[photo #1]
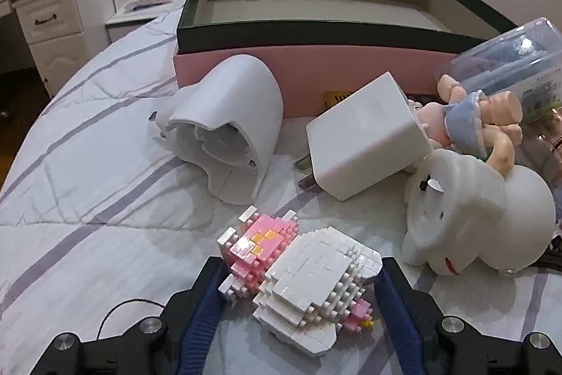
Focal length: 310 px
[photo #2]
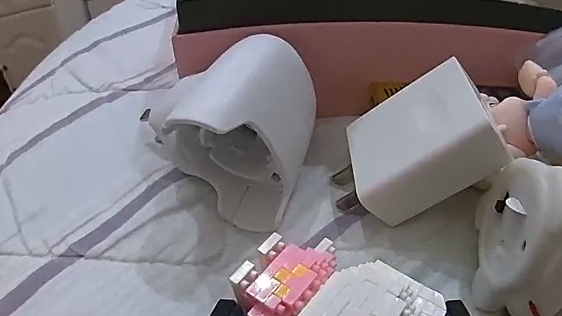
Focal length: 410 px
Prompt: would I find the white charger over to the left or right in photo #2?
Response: right

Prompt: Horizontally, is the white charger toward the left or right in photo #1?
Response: right

